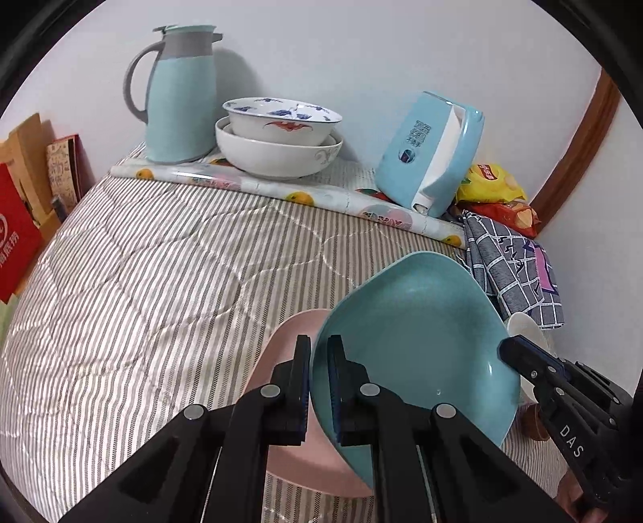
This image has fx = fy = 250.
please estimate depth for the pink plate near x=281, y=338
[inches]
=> The camera is 7.7 in from the pink plate near x=281, y=338.
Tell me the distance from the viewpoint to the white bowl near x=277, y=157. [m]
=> It's roughly 0.274 m from the lens.
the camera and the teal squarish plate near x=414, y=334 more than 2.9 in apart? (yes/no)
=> Yes.
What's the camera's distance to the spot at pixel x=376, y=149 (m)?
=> 0.441 m.
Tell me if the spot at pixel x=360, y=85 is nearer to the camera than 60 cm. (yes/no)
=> Yes.
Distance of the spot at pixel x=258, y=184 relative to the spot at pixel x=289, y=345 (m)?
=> They're about 0.216 m apart.
